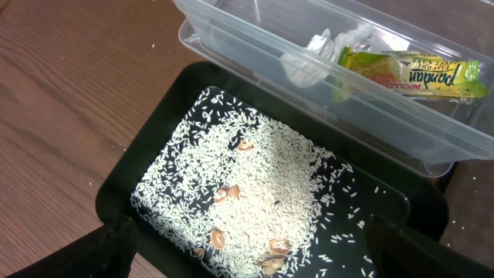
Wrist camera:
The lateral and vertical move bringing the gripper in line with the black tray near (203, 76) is 0.049 meters left and 0.014 meters up.
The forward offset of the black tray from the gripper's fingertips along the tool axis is 0.204 meters.
